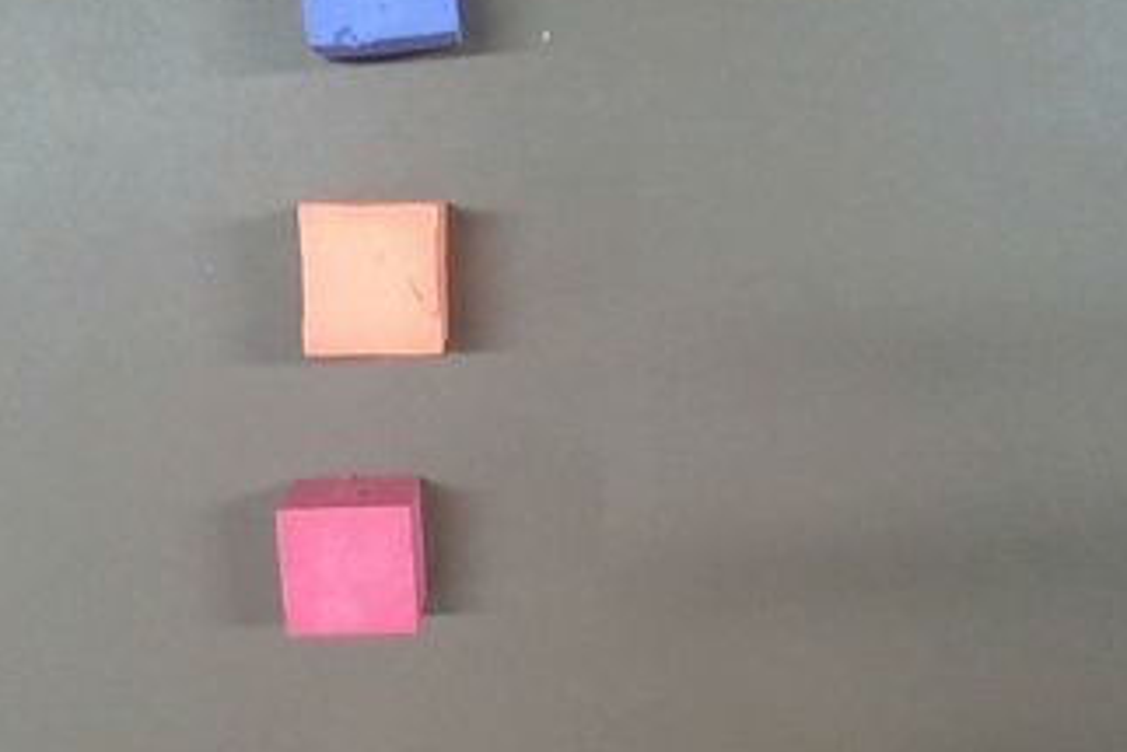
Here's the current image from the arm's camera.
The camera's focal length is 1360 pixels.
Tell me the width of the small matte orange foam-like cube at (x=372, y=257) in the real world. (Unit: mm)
around 59 mm
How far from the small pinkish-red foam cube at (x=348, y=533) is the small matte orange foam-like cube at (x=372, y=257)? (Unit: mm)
around 120 mm
